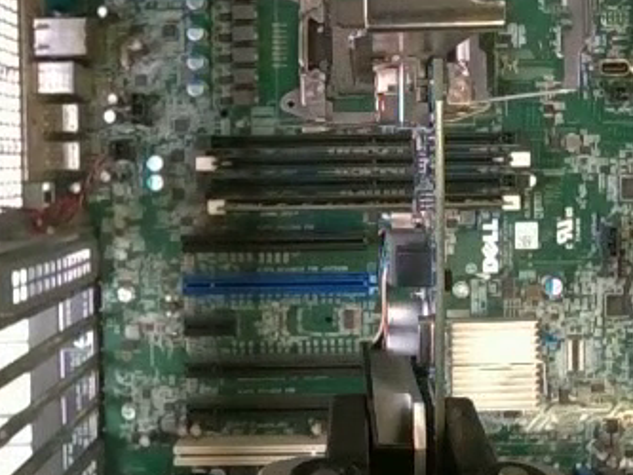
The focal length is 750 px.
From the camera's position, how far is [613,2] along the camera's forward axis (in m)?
0.349

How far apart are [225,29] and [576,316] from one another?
0.726ft

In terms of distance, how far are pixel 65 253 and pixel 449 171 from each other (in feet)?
0.589

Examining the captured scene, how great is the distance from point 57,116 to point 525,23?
0.743ft

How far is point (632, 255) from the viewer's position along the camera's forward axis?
36.1 centimetres

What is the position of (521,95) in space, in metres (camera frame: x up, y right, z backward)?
(0.069, 0.100, -0.356)

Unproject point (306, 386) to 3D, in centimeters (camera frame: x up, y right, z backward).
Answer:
(-7.3, -0.4, -37.3)

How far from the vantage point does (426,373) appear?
0.489ft

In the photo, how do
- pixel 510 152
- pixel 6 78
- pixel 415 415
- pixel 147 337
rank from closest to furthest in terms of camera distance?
1. pixel 415 415
2. pixel 6 78
3. pixel 510 152
4. pixel 147 337

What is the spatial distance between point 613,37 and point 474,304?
0.147m

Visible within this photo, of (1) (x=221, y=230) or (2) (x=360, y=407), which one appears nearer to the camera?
(2) (x=360, y=407)

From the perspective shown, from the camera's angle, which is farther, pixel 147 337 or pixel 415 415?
pixel 147 337

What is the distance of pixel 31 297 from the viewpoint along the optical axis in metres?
0.295

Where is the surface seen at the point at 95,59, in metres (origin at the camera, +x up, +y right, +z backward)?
(0.086, -0.106, -0.358)

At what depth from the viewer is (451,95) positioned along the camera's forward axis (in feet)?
1.157

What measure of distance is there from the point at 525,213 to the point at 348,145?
0.092 m

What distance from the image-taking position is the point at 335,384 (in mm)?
372

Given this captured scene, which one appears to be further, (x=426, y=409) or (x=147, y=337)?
(x=147, y=337)

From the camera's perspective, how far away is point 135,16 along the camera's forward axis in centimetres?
36.0

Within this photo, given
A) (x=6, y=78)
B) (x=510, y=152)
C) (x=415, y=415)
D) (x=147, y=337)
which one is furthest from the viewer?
(x=147, y=337)

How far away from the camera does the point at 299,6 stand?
0.355 metres

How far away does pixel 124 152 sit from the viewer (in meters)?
0.362
